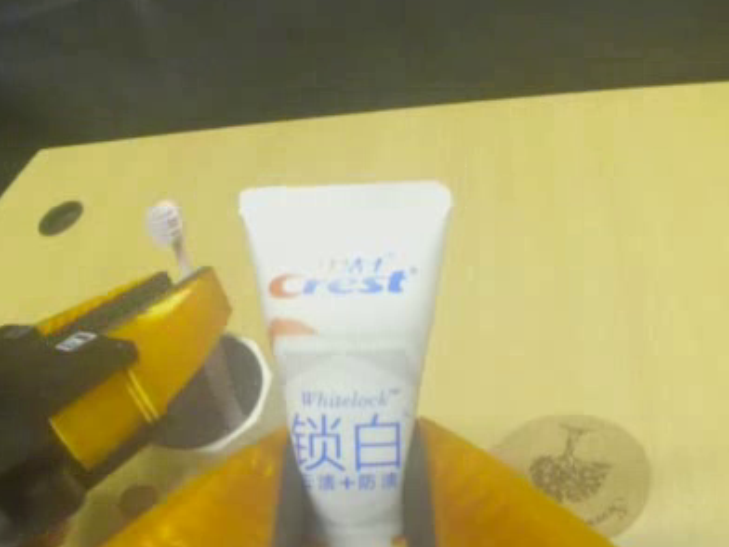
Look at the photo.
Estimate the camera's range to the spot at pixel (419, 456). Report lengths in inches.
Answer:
Maybe 5.3 in.
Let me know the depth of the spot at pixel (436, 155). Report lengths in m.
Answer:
About 0.512 m from the camera.
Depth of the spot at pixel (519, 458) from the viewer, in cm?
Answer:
Somewhere near 30.5 cm.
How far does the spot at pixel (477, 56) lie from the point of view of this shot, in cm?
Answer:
58.8 cm or so.
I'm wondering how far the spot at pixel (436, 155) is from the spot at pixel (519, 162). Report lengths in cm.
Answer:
It's about 7.6 cm.
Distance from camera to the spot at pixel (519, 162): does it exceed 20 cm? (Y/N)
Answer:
Y
